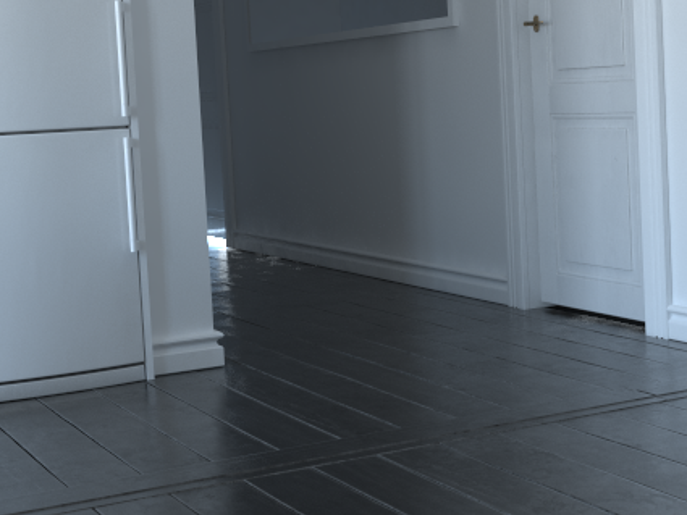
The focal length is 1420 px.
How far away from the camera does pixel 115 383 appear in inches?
181

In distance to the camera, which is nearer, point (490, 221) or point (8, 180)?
point (8, 180)

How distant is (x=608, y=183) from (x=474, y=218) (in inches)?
36.5

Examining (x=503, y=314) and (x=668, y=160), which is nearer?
(x=668, y=160)

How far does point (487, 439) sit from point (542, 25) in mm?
2326

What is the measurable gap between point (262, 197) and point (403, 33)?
2.01 m

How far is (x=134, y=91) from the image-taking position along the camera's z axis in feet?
15.0

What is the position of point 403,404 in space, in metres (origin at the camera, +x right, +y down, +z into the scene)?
(0.17, 0.42, 4.07)

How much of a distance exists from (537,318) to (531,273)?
11.1 inches

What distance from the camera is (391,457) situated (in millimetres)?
3484

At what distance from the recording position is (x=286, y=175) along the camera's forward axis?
778 cm

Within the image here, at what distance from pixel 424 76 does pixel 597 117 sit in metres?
1.25

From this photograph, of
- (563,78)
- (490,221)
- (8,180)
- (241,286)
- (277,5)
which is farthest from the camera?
(277,5)

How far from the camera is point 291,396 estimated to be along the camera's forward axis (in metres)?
4.27

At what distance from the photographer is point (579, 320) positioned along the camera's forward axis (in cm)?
528

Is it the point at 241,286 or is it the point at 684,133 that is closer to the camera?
the point at 684,133

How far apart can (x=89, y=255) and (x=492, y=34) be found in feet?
6.59

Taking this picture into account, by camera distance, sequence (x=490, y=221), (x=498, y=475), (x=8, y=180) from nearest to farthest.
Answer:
(x=498, y=475) < (x=8, y=180) < (x=490, y=221)

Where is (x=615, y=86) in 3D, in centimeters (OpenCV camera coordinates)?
(98, -62, 505)

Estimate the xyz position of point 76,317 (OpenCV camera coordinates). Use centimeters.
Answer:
(-82, 18, 452)

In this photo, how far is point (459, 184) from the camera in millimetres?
6046

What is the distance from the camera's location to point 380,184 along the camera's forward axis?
6743mm

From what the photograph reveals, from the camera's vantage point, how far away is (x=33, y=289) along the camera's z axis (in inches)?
176
